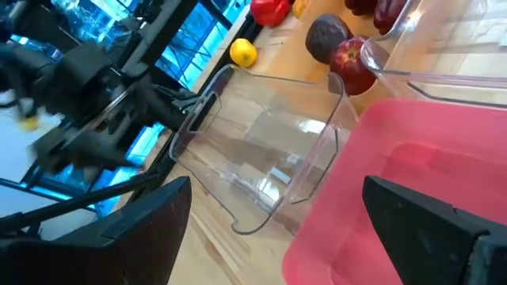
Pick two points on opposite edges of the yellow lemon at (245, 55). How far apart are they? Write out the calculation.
True size ~ 6.1 cm
Edges: (233, 43), (253, 63)
Size in pixels = sqrt((253 - 233)**2 + (63 - 43)**2) = 28 px
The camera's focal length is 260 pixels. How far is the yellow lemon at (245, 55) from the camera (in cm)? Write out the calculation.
Distance = focal length * true size / size in pixels = 260 * 6.1 / 28 = 56.6 cm
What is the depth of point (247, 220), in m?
0.369
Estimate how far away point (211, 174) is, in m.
0.487
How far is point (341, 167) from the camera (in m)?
0.240
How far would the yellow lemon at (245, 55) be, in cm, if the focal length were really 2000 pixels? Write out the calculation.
Distance = focal length * true size / size in pixels = 2000 * 6.1 / 28 = 435.7 cm
